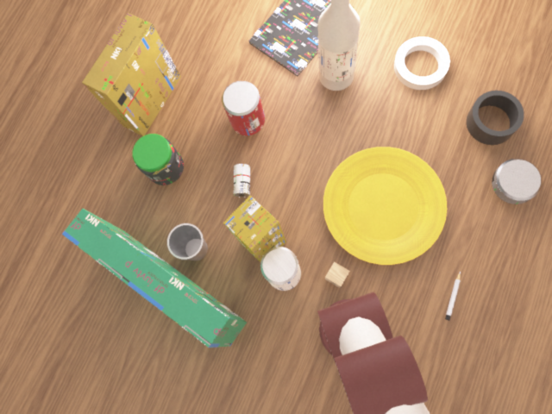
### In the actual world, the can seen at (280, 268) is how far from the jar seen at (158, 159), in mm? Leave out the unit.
323

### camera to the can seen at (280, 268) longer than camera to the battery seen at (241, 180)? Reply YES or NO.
NO

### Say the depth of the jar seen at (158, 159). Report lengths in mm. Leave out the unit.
999

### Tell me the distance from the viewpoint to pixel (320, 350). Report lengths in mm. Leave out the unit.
979

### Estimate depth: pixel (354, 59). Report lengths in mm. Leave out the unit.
1025

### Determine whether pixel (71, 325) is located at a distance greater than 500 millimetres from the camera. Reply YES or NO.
YES

